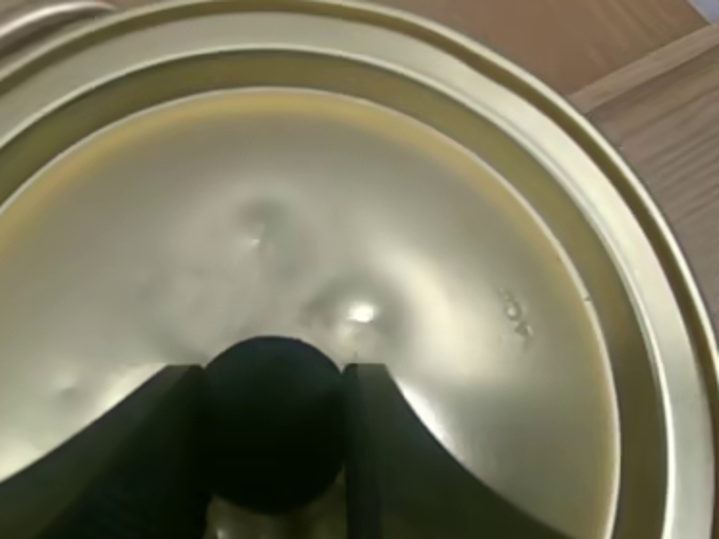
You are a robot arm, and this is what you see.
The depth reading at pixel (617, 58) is 28 centimetres.
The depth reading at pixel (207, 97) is 15 centimetres.
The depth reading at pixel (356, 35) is 15 centimetres.
